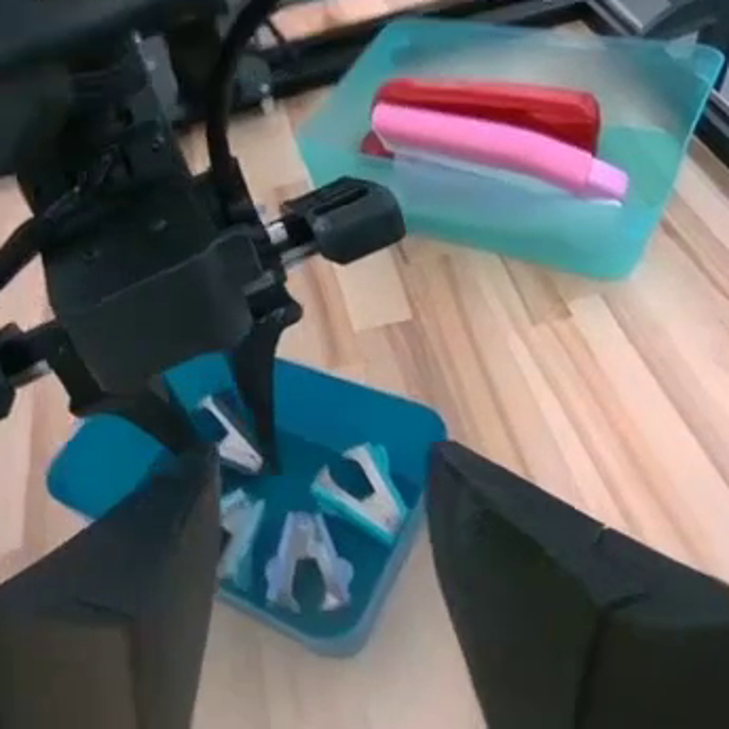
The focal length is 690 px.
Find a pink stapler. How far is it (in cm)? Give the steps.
Position in the image: (503, 163)
Edge pixels: (372, 121), (628, 180)
Size in the image = √((628 − 372)² + (180 − 121)²) = 263 px
Real size ≈ 17.3 cm
Depth = focal length × real size ÷ size in the image = 690 × 17.3 ÷ 263 = 45.4 cm
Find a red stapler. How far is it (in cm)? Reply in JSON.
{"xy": [493, 113], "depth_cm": 49.5}
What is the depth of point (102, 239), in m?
0.195
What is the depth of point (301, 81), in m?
0.661
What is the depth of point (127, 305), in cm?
18.3
